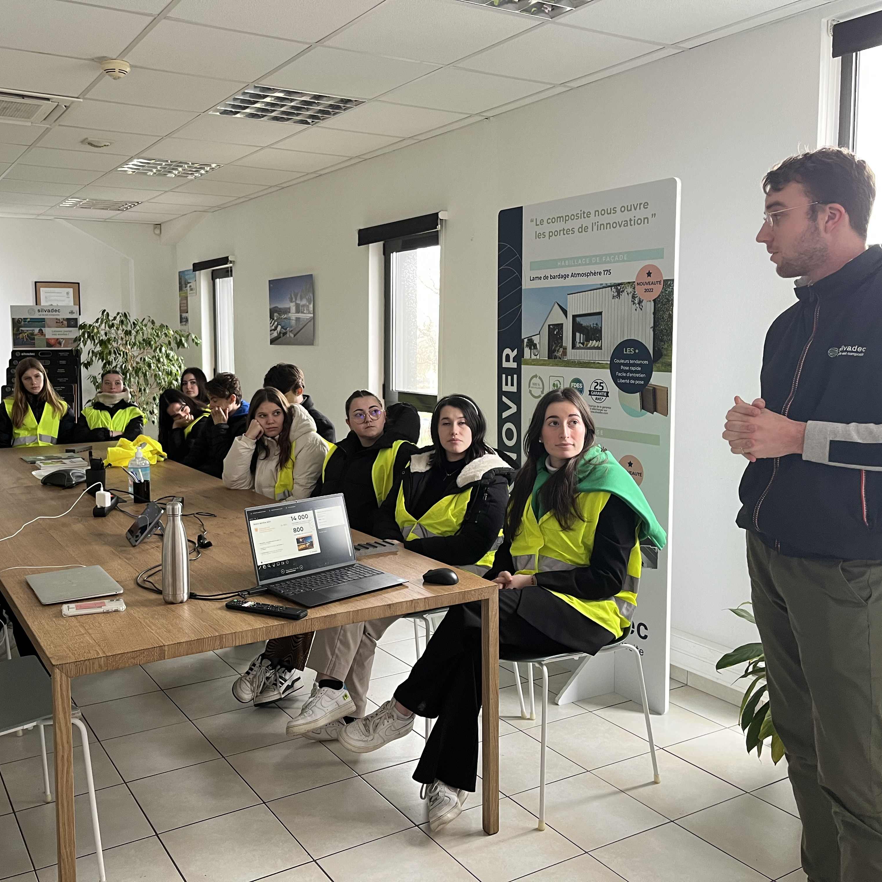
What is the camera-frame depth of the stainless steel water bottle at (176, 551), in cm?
227.7
